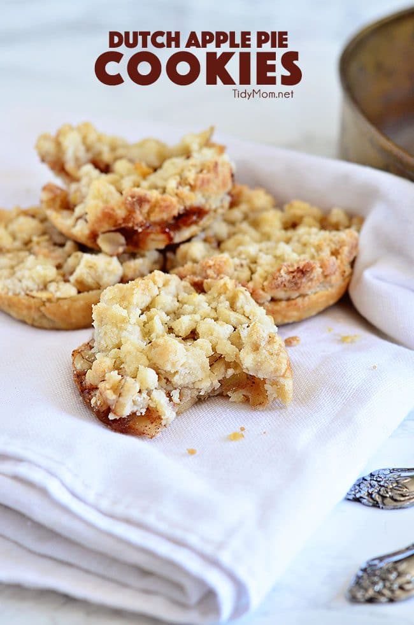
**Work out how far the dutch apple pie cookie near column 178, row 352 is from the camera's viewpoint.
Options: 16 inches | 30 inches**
16 inches

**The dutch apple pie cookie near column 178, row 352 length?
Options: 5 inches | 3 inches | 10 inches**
3 inches

